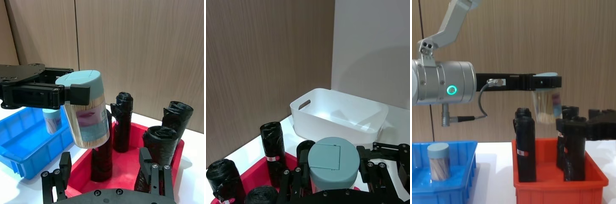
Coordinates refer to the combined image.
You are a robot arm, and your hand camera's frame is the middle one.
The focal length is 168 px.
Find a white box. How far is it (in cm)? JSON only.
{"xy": [338, 117], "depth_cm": 69.5}
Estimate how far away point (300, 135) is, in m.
0.594
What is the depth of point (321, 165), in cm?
16.1
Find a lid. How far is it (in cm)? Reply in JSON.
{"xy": [333, 163], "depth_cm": 16.2}
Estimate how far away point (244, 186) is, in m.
0.363
